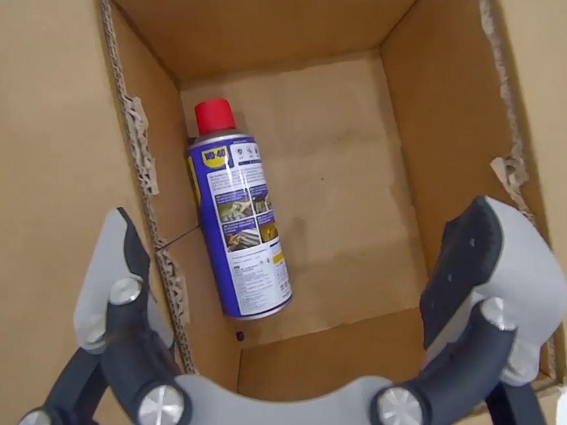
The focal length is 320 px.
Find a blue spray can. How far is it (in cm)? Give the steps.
Position in the image: (239, 226)
Edges: (209, 100), (261, 318)
Span in pixels = sqrt((261 - 209)^2 + (318 - 100)^2) = 224 px
Physical span ≈ 19.3 cm
Distance from the camera = focal length * physical span / span in pixels = 320 * 19.3 / 224 = 27.6 cm
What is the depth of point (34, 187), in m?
0.158
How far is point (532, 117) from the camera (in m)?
0.185
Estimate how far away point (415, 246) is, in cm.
34.5
